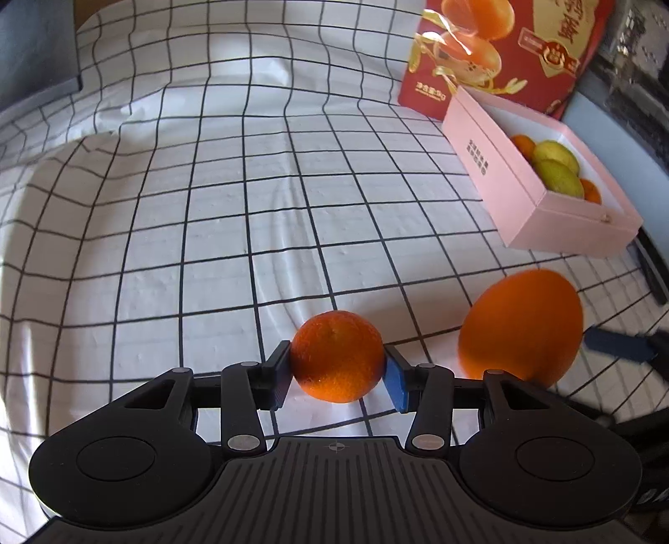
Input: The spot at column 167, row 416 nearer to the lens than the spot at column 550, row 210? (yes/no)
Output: Yes.
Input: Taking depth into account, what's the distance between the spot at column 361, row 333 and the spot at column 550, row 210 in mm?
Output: 193 mm.
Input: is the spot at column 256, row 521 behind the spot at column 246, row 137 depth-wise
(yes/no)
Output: No.
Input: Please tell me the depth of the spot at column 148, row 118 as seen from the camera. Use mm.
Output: 260 mm.
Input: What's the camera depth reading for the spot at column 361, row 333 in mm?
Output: 134 mm.
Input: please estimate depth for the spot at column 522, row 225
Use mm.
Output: 219 mm.
